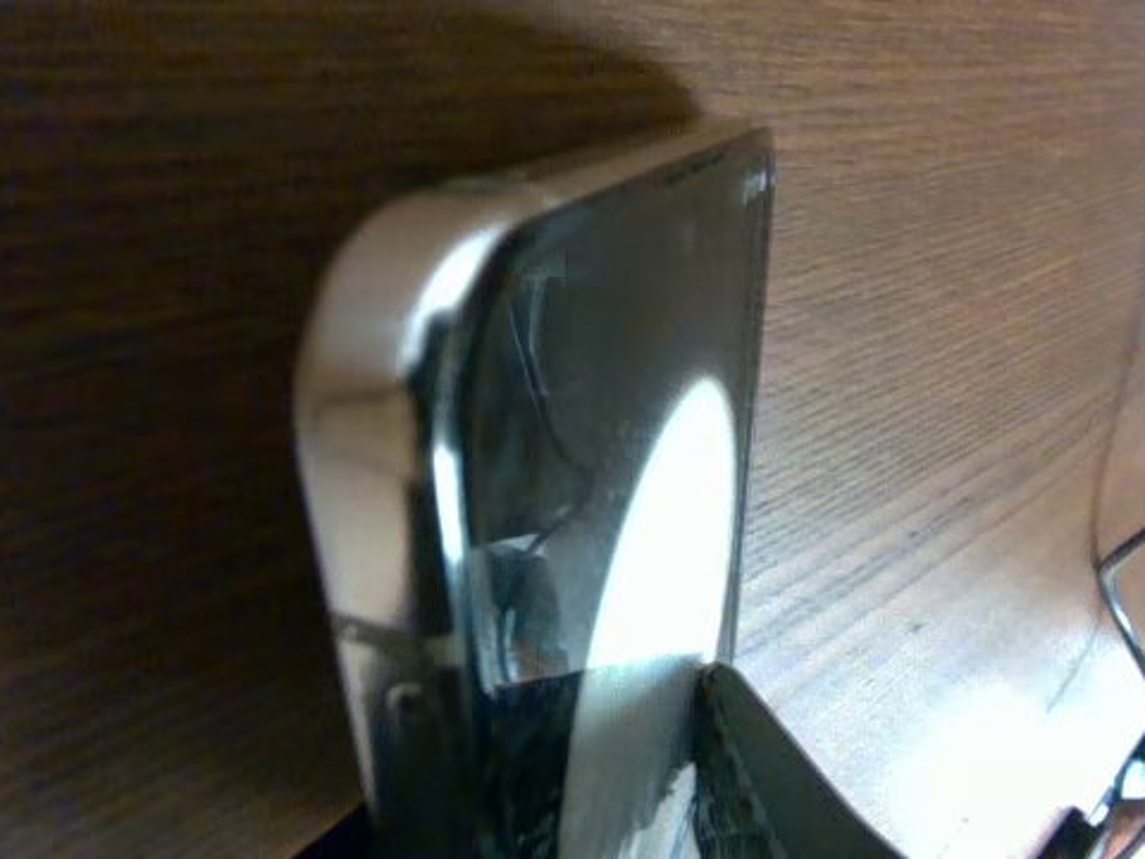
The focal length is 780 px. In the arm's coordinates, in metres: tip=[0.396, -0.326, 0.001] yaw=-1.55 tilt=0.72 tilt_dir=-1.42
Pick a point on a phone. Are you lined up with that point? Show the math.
Phone: at (525, 371)
Going straight down, the gripper lands at: (618, 704)
Error right in the picture ≈ -0.019 m
Error up in the picture ≈ 0.048 m
Picture right, in the arm's axes = (cos(yaw), sin(yaw)) = (cos(-1.55), sin(-1.55)) = (0.021, -1.000)
Picture up, in the arm's axes = (-sin(yaw), cos(yaw)) = (1.000, 0.021)
Move = error right × picture right + error up × picture up = -0.019 × (0.021, -1.000) + 0.048 × (1.000, 0.021) = (0.048, 0.020) m
Target = tip + move = (0.396, -0.326) + (0.048, 0.020) = (0.444, -0.306) m
Length of the move = √(0.048² + 0.020²) = 0.052 m
Lined up (within 0.02 m)? 0.052 ≥ 0.02, so no
